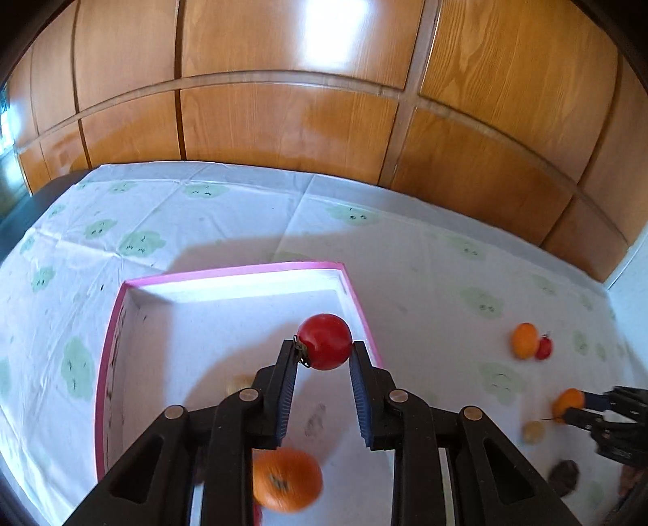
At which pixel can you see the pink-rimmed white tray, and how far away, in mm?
[235, 271], 184 mm

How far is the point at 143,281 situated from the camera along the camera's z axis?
16.4 cm

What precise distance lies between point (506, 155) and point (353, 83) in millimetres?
268

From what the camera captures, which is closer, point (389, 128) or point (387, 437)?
point (387, 437)

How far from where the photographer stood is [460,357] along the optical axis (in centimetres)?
19.5

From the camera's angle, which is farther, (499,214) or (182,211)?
(499,214)

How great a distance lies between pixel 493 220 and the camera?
0.377 m

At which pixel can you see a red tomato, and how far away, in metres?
[324, 342], 0.110 metres

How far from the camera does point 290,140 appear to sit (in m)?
0.351

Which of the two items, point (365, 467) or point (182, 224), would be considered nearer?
point (365, 467)

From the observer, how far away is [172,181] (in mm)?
316

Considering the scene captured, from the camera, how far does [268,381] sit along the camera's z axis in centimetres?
8.6

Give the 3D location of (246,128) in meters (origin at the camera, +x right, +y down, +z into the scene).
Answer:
(-0.126, -0.253, 0.341)

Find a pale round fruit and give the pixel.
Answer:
(240, 382)

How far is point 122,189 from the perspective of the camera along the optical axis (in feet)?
0.987

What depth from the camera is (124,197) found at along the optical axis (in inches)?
11.15

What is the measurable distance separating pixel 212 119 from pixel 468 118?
0.412m

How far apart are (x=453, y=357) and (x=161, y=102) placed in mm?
587

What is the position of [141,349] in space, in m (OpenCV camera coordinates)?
(-0.141, 0.053, 0.152)

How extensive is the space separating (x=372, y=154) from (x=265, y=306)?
0.296 m
